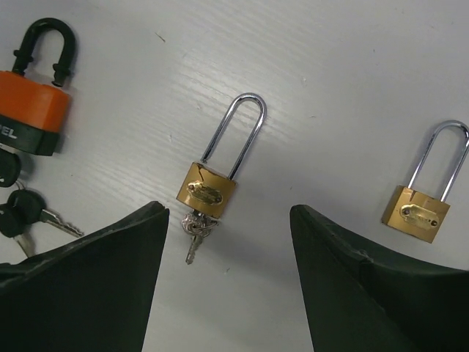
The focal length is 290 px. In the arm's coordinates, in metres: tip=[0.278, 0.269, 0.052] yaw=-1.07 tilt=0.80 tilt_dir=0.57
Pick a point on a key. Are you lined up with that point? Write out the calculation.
Key: at (30, 204)
Where the gripper would land, going straight down: (232, 198)
Gap right in the picture ≈ -0.137 m
Gap up in the picture ≈ -0.006 m
Picture right, in the arm's axes = (cos(yaw), sin(yaw)) = (cos(-1.07), sin(-1.07)) = (0.480, -0.877)
Picture up, in the arm's axes = (-sin(yaw), cos(yaw)) = (0.877, 0.480)
Move = gap right × picture right + gap up × picture up = -0.137 × (0.480, -0.877) + (-0.006) × (0.877, 0.480) = (-0.071, 0.117) m
New position = tip + move = (0.278, 0.269) + (-0.071, 0.117) = (0.207, 0.386) m
Distance to move = √((-0.071)² + 0.117²) = 0.137 m
Lined up (within 0.02 m)? 0.137 ≥ 0.02, so no
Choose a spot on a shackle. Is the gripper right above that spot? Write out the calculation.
Shackle: at (248, 97)
Where the gripper would land, going straight down: (232, 198)
Gap right in the picture ≈ 0.009 m
Gap up in the picture ≈ 0.065 m
Picture right, in the arm's axes = (cos(yaw), sin(yaw)) = (cos(-1.07), sin(-1.07)) = (0.480, -0.877)
Picture up, in the arm's axes = (-sin(yaw), cos(yaw)) = (0.877, 0.480)
Move = gap right × picture right + gap up × picture up = 0.009 × (0.480, -0.877) + 0.065 × (0.877, 0.480) = (0.061, 0.023) m
New position = tip + move = (0.278, 0.269) + (0.061, 0.023) = (0.339, 0.292) m
Distance to move = √(0.061² + 0.023²) = 0.065 m
Lined up (within 0.02 m)? 0.065 ≥ 0.02, so no
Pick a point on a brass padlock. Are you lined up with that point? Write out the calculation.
Brass padlock: at (414, 213)
Where the gripper would land, going straight down: (232, 198)
Gap right in the picture ≈ 0.111 m
Gap up in the picture ≈ -0.006 m
Picture right, in the arm's axes = (cos(yaw), sin(yaw)) = (cos(-1.07), sin(-1.07)) = (0.480, -0.877)
Picture up, in the arm's axes = (-sin(yaw), cos(yaw)) = (0.877, 0.480)
Move = gap right × picture right + gap up × picture up = 0.111 × (0.480, -0.877) + (-0.006) × (0.877, 0.480) = (0.048, -0.100) m
New position = tip + move = (0.278, 0.269) + (0.048, -0.100) = (0.326, 0.169) m
Distance to move = √(0.048² + (-0.100)²) = 0.111 m
Lined up (within 0.02 m)? 0.111 ≥ 0.02, so no
